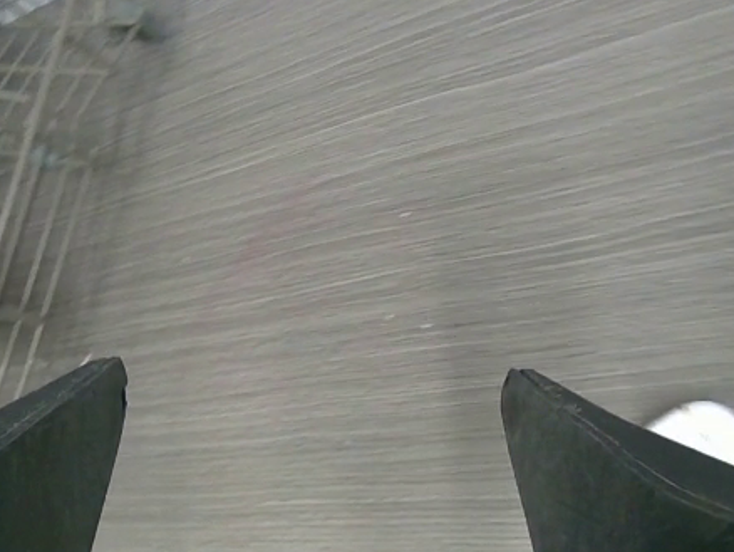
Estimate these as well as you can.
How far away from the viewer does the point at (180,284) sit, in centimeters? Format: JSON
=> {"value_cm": 42.2}
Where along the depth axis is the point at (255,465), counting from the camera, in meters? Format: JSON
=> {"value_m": 0.367}
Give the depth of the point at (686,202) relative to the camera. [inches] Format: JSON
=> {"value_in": 12.0}
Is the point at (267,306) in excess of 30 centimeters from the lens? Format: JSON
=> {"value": true}
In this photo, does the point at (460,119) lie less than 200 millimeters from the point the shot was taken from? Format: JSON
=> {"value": false}
